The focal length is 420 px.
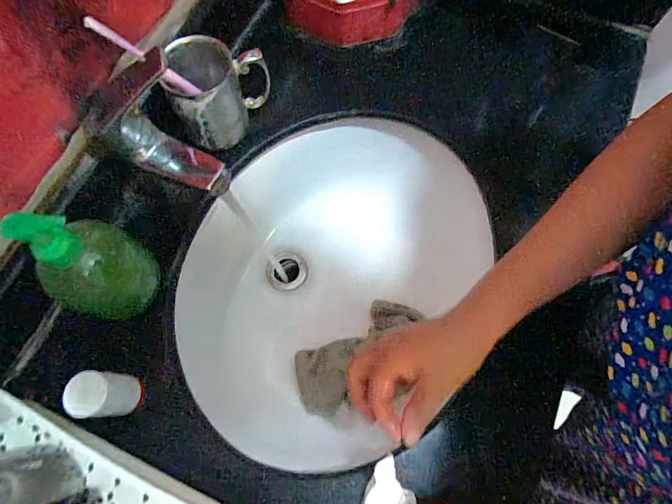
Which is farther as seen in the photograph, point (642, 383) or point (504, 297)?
point (504, 297)

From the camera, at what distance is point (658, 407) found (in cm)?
26.2

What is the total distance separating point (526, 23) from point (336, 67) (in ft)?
0.88

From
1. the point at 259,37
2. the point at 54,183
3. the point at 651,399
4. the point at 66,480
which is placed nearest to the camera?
the point at 651,399

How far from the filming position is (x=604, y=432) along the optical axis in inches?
14.98

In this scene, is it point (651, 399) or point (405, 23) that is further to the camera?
point (405, 23)

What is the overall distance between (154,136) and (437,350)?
331 millimetres

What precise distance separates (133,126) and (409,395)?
0.35 meters

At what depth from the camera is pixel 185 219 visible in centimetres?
43.6

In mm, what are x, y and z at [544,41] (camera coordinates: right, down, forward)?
(293, -296, 586)

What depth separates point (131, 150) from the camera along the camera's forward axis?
1.305 feet

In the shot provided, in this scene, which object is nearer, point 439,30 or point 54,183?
point 54,183

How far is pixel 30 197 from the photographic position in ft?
1.25

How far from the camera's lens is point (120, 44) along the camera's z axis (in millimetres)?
369

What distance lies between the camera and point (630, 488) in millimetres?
369

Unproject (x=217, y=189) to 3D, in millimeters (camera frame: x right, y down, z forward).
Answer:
(-110, -58, 387)

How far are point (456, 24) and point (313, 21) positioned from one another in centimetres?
19.8

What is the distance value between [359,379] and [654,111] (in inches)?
12.78

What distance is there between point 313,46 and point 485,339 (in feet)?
1.44

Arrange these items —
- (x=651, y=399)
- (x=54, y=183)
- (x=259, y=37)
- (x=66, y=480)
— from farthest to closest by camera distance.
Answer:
1. (x=259, y=37)
2. (x=54, y=183)
3. (x=66, y=480)
4. (x=651, y=399)

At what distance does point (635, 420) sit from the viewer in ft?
0.95

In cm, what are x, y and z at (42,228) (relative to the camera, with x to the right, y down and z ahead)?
(-22.9, -1.8, 32.6)

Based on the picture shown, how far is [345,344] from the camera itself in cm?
55.9
